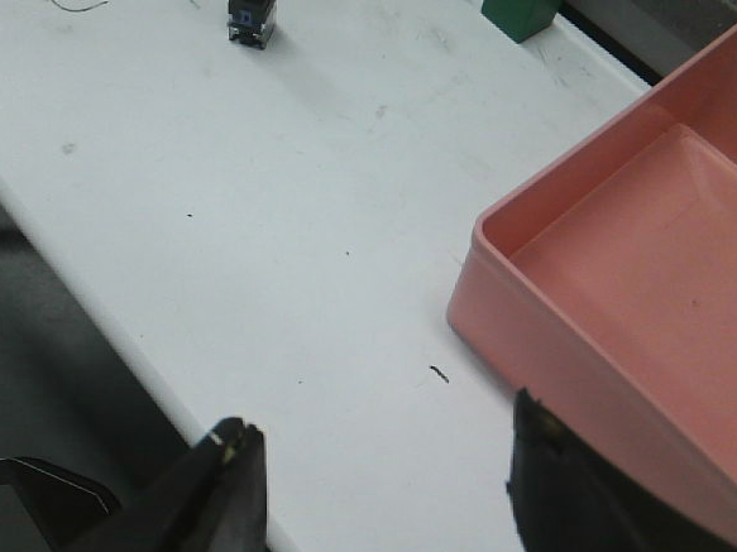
<question>How far ahead of your fingertips is the pink bin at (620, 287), counting only the way the gripper faces? Round it.</question>
<answer>About 31 centimetres, forward only.</answer>
<question>How far across, left or right, is the pink bin from the jaws? Round it.</question>
<answer>Should be 17 centimetres right.</answer>
